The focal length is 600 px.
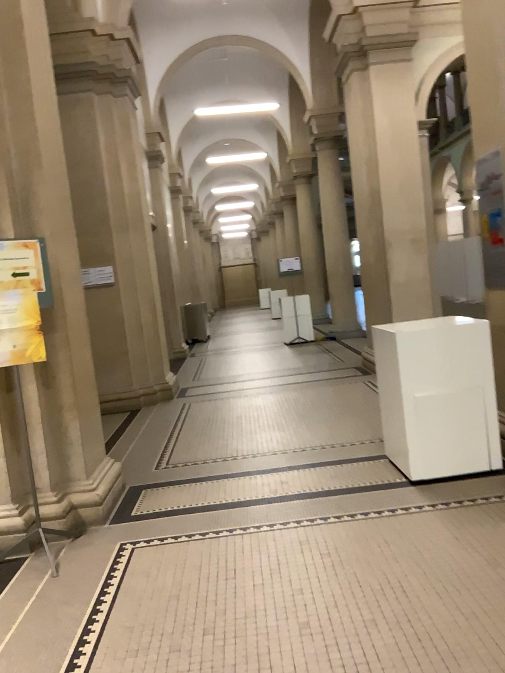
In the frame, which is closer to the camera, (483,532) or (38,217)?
(483,532)

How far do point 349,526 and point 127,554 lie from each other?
1.24 metres

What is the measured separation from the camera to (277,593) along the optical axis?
106 inches

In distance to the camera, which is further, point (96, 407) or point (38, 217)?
point (96, 407)

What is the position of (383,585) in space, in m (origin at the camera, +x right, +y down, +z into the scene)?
(0.59, 1.11, 2.67)

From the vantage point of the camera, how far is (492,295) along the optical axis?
426 cm

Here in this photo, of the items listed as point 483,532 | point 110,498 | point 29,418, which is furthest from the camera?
point 110,498

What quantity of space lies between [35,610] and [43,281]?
6.07 feet

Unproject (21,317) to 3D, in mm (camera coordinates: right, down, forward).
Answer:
(-1298, -105, 3362)

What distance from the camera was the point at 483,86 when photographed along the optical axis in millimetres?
3895

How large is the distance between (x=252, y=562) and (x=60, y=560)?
1.10m

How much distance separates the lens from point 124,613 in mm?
2690

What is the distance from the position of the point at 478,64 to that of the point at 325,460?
2.95 meters

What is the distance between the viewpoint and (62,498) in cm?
370

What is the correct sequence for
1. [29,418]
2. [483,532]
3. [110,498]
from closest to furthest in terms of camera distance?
[483,532], [29,418], [110,498]

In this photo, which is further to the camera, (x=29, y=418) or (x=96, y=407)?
(x=96, y=407)

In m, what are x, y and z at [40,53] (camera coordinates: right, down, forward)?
(-1.32, -1.76, 3.71)

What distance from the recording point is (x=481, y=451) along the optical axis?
3865 millimetres

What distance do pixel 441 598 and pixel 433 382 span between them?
5.15 feet

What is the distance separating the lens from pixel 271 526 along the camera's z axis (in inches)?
135

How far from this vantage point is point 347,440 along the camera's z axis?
4.89 m

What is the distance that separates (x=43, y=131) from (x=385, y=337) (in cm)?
254

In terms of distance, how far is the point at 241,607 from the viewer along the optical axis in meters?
2.62
